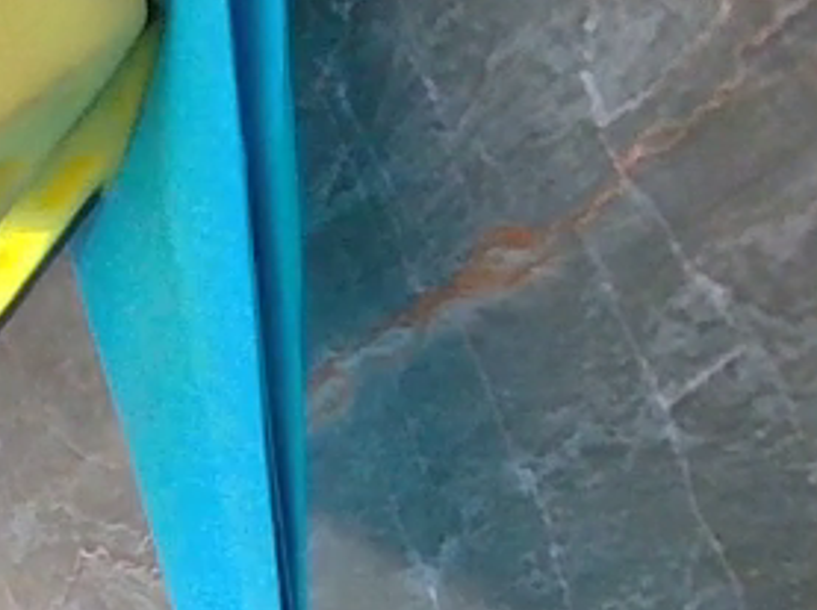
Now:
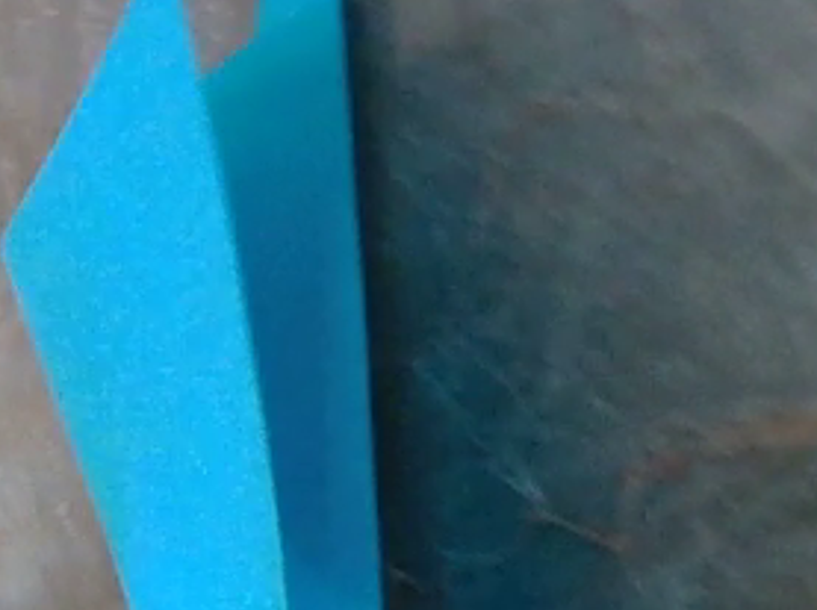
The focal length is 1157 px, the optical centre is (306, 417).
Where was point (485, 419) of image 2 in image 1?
moved
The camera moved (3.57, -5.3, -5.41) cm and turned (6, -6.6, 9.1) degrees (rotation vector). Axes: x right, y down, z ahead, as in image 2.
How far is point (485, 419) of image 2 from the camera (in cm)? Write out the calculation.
In image 1: it moved, so can't triangulate
Depth by eye ≈ 9.9 cm
